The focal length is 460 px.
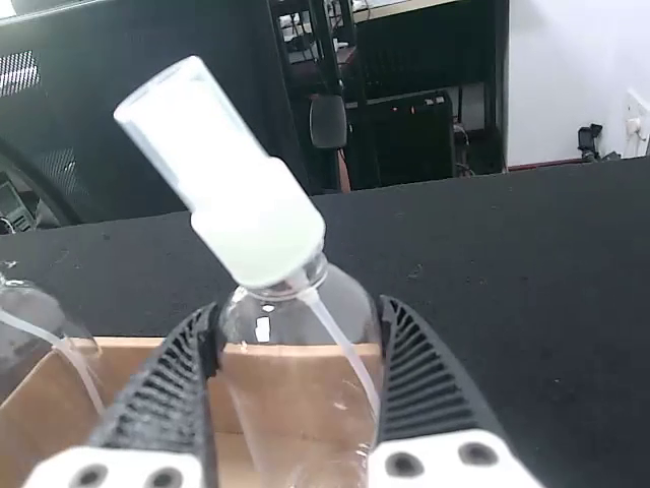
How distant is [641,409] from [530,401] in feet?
0.13

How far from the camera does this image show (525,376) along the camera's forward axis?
0.21 metres

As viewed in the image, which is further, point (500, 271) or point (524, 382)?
point (500, 271)

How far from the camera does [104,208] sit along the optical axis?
749 millimetres

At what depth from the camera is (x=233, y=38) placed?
59.0cm

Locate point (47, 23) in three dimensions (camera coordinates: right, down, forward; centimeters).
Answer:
(-32.8, -26.1, 55.7)

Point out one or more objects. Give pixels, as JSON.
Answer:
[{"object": "clear bottle", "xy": [296, 408]}]

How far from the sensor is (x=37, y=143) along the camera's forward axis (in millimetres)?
679

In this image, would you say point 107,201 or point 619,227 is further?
point 107,201

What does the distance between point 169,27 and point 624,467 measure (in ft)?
1.99

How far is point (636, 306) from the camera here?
223mm

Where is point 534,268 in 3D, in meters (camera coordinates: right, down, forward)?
(0.121, 0.016, 0.258)

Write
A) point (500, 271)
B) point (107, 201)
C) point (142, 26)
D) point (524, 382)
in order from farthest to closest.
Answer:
1. point (107, 201)
2. point (142, 26)
3. point (500, 271)
4. point (524, 382)

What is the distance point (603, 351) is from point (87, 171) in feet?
2.31

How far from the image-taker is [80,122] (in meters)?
0.65

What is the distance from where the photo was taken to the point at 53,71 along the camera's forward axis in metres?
0.60

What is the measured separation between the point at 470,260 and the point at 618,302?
0.08 meters

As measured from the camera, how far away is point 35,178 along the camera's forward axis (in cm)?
71.0
